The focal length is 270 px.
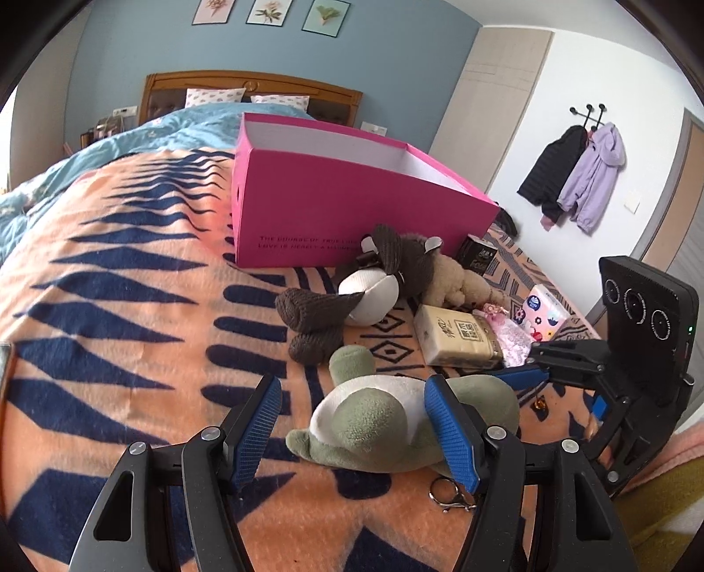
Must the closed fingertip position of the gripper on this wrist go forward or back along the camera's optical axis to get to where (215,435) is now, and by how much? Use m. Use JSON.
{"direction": "back", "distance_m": 0.061}

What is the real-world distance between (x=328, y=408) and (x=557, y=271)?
5.766ft

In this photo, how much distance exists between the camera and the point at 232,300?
7.51 inches

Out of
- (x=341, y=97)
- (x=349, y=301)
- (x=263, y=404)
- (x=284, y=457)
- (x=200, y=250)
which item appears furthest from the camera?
(x=341, y=97)

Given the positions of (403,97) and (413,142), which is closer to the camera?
(403,97)

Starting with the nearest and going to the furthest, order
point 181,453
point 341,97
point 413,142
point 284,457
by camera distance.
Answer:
1. point 181,453
2. point 284,457
3. point 341,97
4. point 413,142

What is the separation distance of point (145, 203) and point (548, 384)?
52.0cm

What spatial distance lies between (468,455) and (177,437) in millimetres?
136

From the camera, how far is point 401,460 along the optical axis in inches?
4.37

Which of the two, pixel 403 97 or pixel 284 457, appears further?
pixel 403 97

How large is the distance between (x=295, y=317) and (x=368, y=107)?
7.884 ft

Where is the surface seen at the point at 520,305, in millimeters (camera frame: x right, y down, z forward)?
(248, -9, 352)

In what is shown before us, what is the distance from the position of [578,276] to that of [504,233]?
111.3 cm

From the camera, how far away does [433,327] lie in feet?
0.692

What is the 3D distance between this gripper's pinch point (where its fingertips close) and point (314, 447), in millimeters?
39

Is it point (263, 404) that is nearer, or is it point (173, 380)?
point (263, 404)

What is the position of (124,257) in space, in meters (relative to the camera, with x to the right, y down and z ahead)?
(-0.209, -0.049, 0.178)

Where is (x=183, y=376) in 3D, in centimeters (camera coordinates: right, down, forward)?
(-10.2, 3.9, 13.6)

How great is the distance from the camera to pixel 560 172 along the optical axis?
1.102 meters

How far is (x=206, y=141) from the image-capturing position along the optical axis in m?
0.839

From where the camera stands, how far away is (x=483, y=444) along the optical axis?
0.068 meters

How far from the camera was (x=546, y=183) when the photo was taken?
119.6cm

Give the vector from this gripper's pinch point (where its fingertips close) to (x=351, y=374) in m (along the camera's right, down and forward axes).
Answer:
(-0.001, 0.001, 0.022)

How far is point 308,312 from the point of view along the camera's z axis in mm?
160

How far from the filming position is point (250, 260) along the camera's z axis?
0.727ft

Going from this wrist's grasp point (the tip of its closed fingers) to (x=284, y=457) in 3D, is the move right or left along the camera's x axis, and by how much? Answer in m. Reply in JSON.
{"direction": "left", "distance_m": 0.037}

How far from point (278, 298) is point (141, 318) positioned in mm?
105
